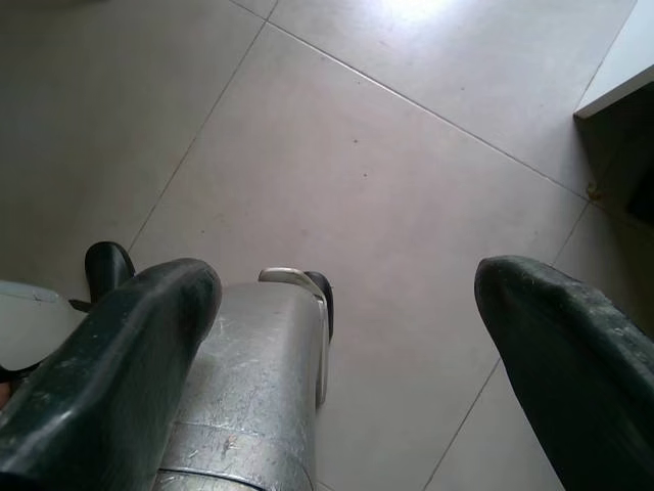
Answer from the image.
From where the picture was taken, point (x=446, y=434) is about 62.5 cm away.
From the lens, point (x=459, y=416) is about 62.4 cm away.
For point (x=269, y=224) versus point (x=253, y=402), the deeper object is point (x=269, y=224).
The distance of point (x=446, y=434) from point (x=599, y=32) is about 65.5 cm.
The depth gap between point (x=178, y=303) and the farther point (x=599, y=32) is 55.7 cm.
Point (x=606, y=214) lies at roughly 62.7 cm from the camera.
